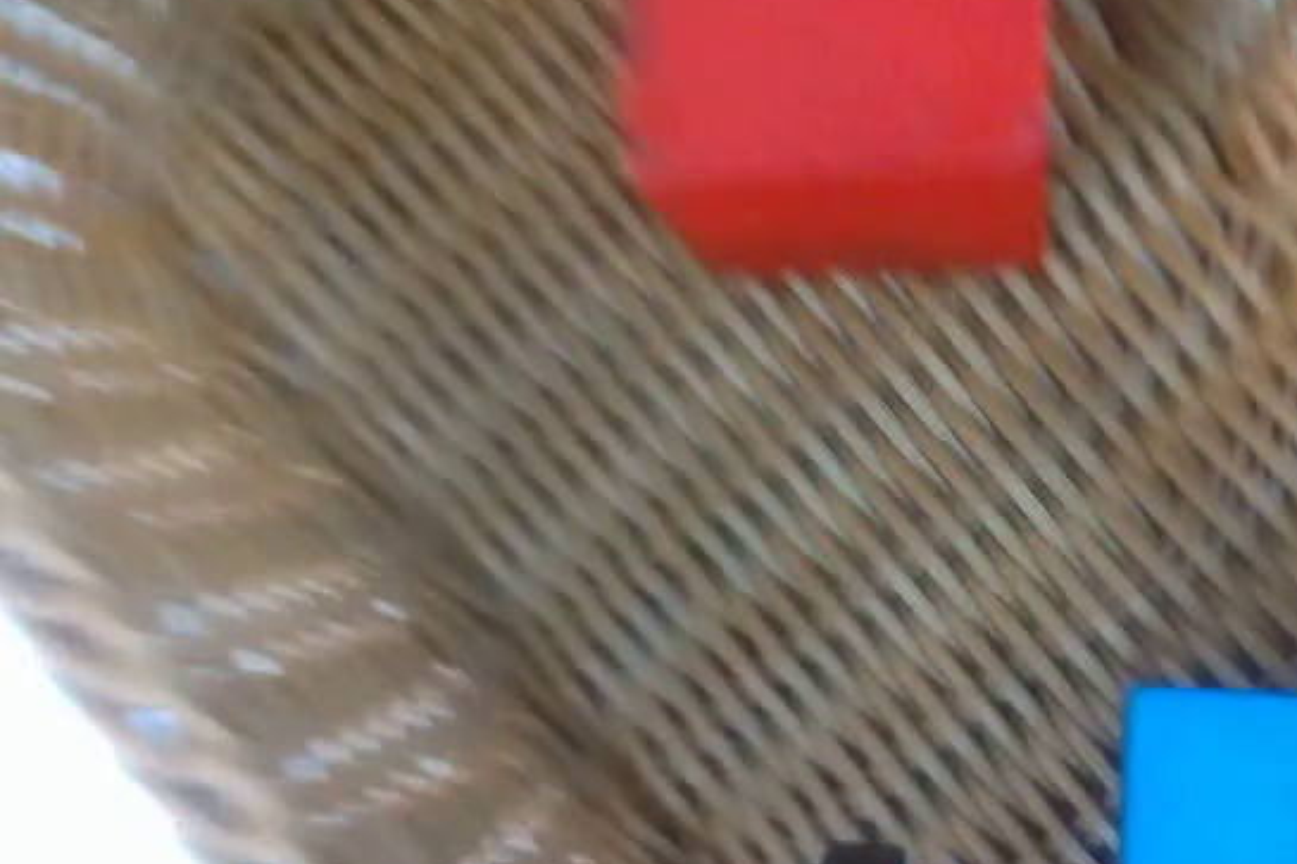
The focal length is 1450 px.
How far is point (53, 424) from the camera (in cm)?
20.5
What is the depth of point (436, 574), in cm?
24.1
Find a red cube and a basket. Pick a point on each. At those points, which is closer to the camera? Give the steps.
Red cube: pixel (838, 101), depth: about 18.5 cm
Basket: pixel (527, 577), depth: about 24.2 cm
Compare the depths: 18.5 < 24.2
Closer: red cube
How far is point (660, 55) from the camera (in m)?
0.190
